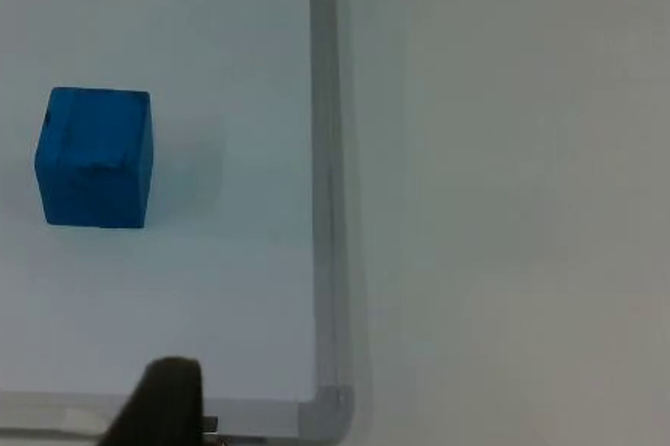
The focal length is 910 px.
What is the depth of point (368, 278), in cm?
45.1
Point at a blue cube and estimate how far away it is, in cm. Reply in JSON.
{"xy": [95, 155], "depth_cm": 42.7}
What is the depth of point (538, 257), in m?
0.459
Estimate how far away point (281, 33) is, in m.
0.555
